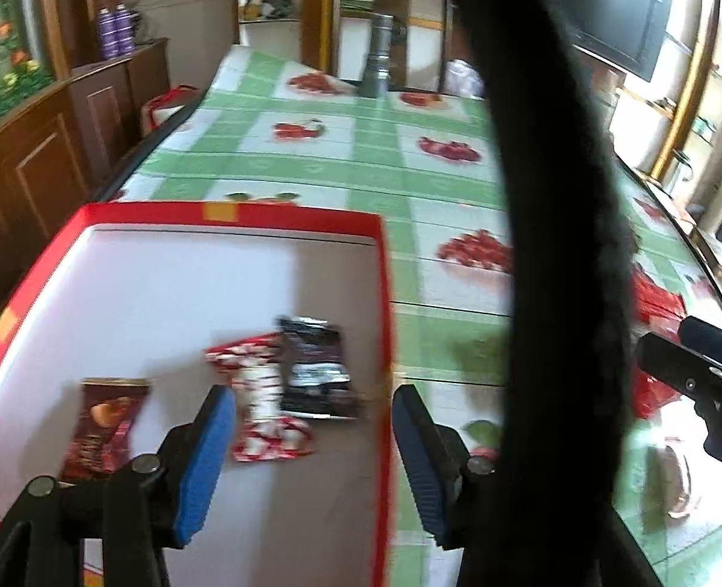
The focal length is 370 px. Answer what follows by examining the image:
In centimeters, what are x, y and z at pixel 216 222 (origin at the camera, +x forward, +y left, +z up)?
(27.4, 11.3, 5.7)

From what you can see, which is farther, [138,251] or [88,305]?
[138,251]

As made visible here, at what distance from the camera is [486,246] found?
1.051 feet

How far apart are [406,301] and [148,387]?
0.588ft

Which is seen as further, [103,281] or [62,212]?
[62,212]

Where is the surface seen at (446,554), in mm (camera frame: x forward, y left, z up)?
(153, -49, -133)

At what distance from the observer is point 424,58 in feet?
3.485

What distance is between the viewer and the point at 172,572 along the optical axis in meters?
0.122

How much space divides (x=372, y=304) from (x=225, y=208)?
13.5 cm

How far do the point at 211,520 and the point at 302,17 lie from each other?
1565 mm

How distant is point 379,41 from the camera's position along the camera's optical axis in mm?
504

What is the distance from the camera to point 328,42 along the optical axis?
122.4 centimetres

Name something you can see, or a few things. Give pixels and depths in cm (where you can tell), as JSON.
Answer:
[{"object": "black packet", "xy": [315, 368], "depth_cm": 18.7}, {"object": "red-rimmed tray", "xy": [385, 326]}, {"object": "metal cylinder", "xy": [379, 62], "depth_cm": 53.2}, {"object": "brown biscuit packet", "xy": [108, 426], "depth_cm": 14.8}, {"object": "red-and-white packet", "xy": [263, 405], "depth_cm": 16.8}]

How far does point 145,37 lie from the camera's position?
1157mm

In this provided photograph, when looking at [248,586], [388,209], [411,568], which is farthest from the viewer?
[388,209]

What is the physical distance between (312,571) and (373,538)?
0.034 metres

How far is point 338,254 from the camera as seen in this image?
0.278 meters

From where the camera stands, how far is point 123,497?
0.054 m
